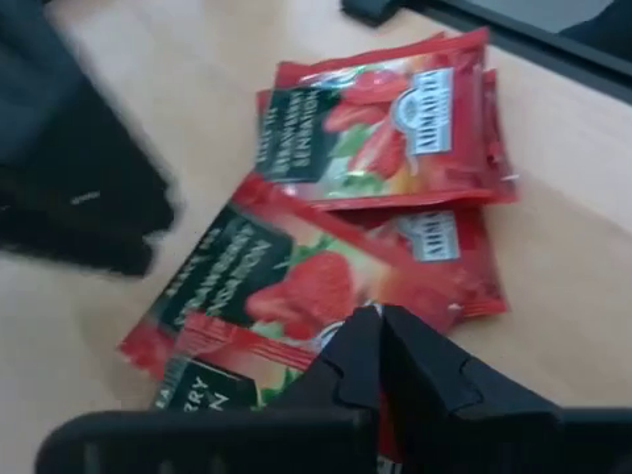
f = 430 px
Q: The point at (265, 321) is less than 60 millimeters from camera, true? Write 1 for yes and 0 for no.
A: 0
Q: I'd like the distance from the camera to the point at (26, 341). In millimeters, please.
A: 148 millimeters.
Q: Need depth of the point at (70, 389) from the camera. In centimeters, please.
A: 13.4 centimeters.
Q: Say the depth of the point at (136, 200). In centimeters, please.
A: 9.7 centimeters.
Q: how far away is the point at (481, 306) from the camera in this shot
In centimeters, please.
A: 11.3 centimeters.
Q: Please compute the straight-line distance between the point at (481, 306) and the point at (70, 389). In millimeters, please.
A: 126 millimeters.
